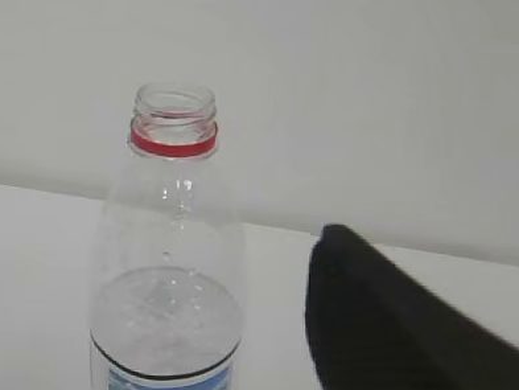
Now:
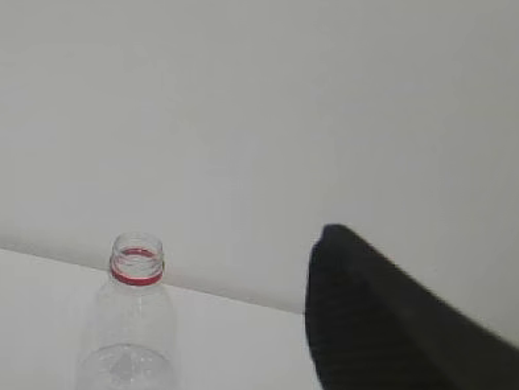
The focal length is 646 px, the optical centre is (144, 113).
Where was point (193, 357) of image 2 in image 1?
[242, 301]
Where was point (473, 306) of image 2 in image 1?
out of view
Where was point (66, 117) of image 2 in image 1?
[67, 8]
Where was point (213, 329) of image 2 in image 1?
[264, 268]
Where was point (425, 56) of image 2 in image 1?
out of view
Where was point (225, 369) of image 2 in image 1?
[284, 314]
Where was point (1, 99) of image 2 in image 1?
out of view
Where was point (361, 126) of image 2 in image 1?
out of view
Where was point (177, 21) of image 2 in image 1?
out of view
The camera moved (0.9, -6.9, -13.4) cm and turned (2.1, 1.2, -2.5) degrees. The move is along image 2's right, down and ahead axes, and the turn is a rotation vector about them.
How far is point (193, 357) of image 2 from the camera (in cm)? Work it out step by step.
In image 1: (242, 301)
Lens distortion: small
Without the rotation = (242, 301) rotated by (-2.1, -1.2, 2.5) degrees = (220, 330)
Parallax in x = 220 - 193 = 27 px
Pixels from centre = 220 - 144 = 76 px
Depth = (focal length * move right - pixels from centre * move ahead) / parallax = (646 * 0.9 - 76 * (-13.4)) / 27 = (581.4 - (-1018.4)) / 27 = 1599.8 / 27 = 59.3 cm
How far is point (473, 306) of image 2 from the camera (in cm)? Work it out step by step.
In image 1: out of view, so can't triangulate
Depth by eye ≈ 62.0 cm
